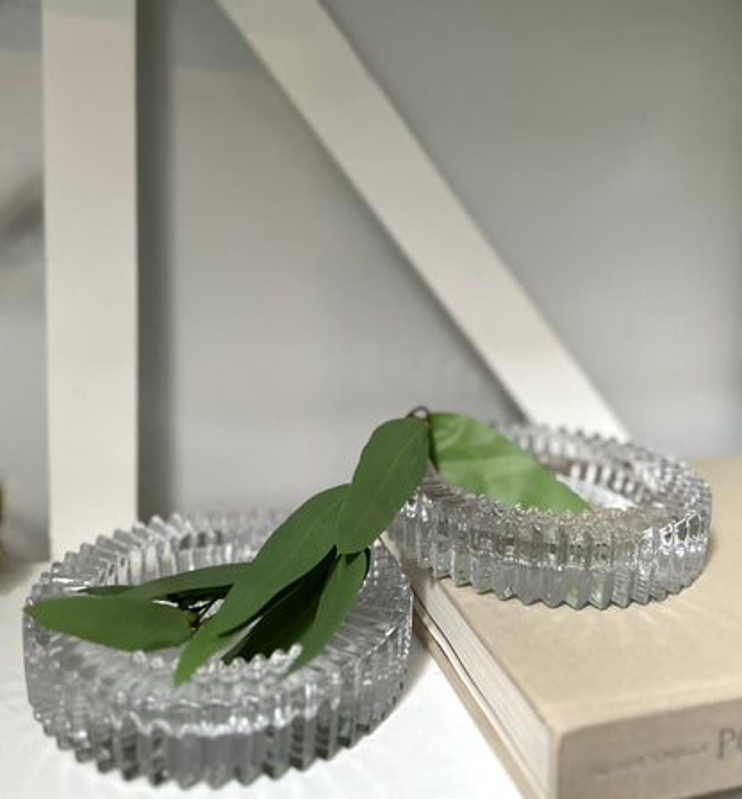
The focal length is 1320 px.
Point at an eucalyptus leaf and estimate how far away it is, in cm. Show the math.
Location: (181, 584)
Edge pixels: (86, 593), (248, 568)
Apparent size = sqrt((248 - 86)**2 + (593 - 568)**2) = 164 px
Actual size ~ 6.8 cm
Depth = focal length * actual size / apparent size = 1320 * 6.8 / 164 = 54.7 cm
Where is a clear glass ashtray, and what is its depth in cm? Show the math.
Location: (216, 694)
Edge pixels: (27, 666), (402, 669)
Apparent size = sqrt((402 - 27)**2 + (669 - 666)**2) = 375 px
Actual size ~ 14.1 cm
Depth = focal length * actual size / apparent size = 1320 * 14.1 / 375 = 49.6 cm
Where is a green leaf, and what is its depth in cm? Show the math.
Location: (113, 621)
Edge pixels: (24, 609), (189, 630)
Apparent size = sqrt((189 - 24)**2 + (630 - 609)**2) = 166 px
Actual size ~ 6.4 cm
Depth = focal length * actual size / apparent size = 1320 * 6.4 / 166 = 50.9 cm
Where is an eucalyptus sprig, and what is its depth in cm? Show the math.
Location: (307, 553)
Edge pixels: (50, 628), (521, 452)
Apparent size = sqrt((521 - 50)**2 + (628 - 452)**2) = 503 px
Actual size ~ 20.6 cm
Depth = focal length * actual size / apparent size = 1320 * 20.6 / 503 = 54.1 cm
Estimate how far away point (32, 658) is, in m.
0.506
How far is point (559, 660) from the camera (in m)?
0.513
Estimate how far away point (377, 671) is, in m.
0.516
